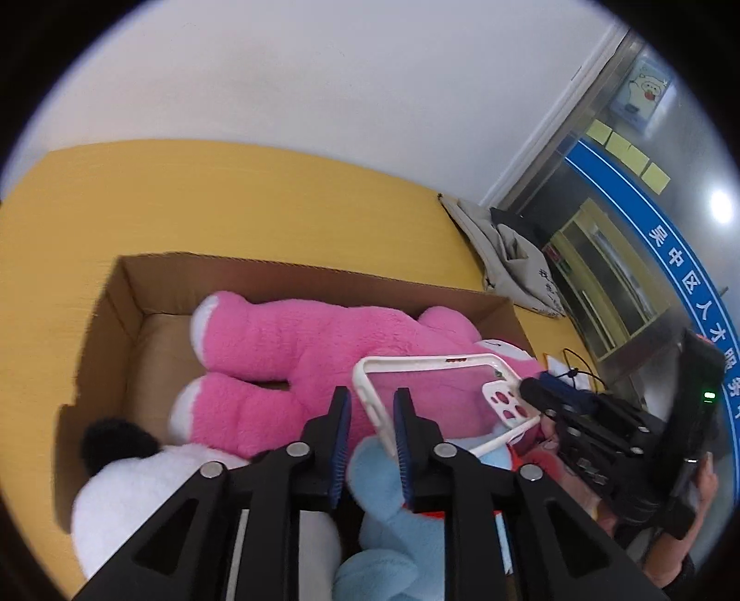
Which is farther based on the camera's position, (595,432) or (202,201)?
(202,201)

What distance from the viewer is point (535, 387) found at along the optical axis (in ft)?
0.565

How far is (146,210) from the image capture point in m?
0.278

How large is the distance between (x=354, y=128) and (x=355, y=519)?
2.279 feet

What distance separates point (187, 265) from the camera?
0.600 ft

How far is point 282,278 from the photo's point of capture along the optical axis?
0.719ft

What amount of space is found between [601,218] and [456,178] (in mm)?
462

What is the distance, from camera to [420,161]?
659mm

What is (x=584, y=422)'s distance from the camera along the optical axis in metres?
0.125

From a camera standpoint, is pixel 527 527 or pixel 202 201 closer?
pixel 527 527

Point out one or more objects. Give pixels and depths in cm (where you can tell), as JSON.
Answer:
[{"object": "black ear", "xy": [117, 444]}, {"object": "pink plush bear", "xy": [296, 342], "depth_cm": 19.1}, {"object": "grey cloth bag", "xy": [509, 259], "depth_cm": 57.3}, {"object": "open cardboard box", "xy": [134, 296], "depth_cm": 18.5}, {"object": "red band", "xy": [428, 514]}, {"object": "yellow table", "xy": [231, 199], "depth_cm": 36.2}]

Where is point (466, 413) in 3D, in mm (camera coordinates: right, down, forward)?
(54, 54, 150)

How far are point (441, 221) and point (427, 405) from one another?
56.2 centimetres

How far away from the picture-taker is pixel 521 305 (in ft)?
1.813

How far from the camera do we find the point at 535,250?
2.209 feet

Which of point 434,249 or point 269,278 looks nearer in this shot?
point 269,278

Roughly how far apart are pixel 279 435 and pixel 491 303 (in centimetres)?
29.1

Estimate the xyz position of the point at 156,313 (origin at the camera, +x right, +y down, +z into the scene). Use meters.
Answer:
(-0.200, -0.006, 0.209)
